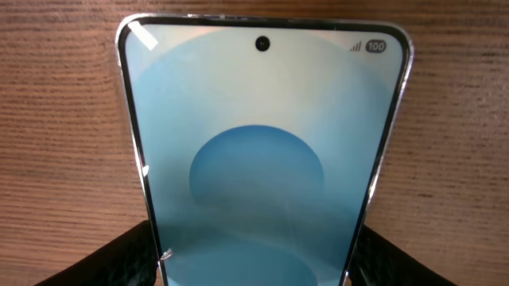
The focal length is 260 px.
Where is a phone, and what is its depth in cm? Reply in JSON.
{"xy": [264, 95], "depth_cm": 6.6}
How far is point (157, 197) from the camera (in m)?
0.08
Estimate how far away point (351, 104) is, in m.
0.07
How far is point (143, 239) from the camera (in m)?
0.08
